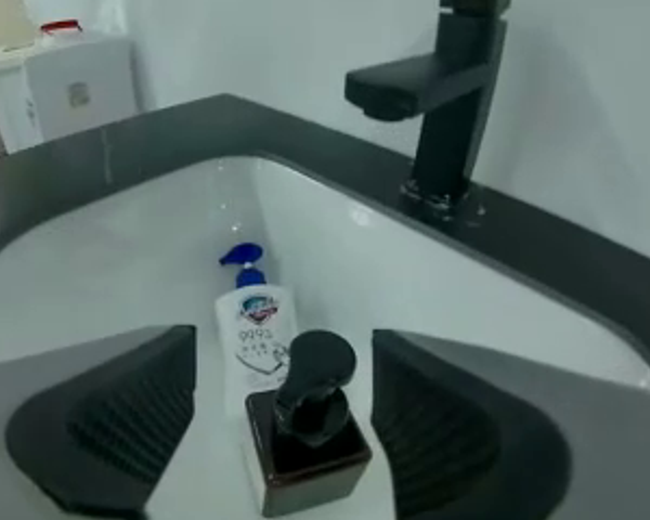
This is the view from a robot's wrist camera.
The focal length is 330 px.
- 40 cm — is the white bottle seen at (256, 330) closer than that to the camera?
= yep
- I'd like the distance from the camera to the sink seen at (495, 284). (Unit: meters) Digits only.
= 0.236
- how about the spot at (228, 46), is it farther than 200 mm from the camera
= yep
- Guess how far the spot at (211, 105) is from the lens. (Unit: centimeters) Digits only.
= 43.4
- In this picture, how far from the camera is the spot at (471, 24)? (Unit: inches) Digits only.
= 6.7
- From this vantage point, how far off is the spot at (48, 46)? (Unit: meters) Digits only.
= 0.503
